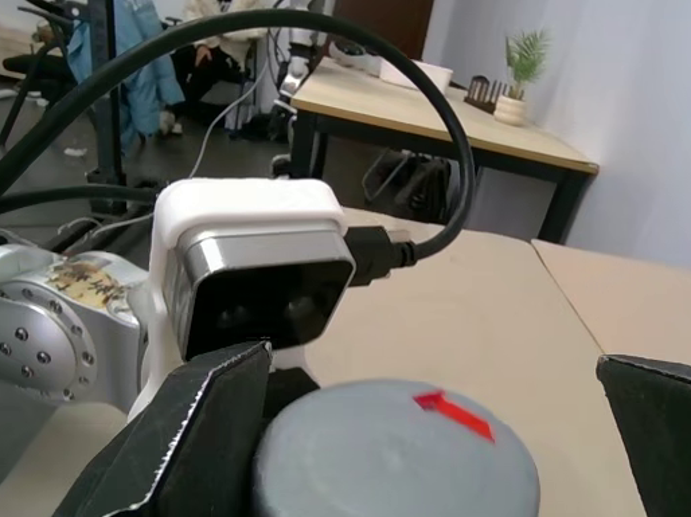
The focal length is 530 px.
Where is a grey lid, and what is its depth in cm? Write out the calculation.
Location: (375, 485)
Edge pixels: (256, 469), (538, 496)
Size in pixels = sqrt((538 - 256)^2 + (496 - 469)^2) = 283 px
Real size ≈ 4.5 cm
Distance = focal length * real size / size in pixels = 530 * 4.5 / 283 = 8.4 cm
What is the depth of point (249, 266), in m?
0.121
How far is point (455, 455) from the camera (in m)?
0.089
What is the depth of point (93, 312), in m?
0.199
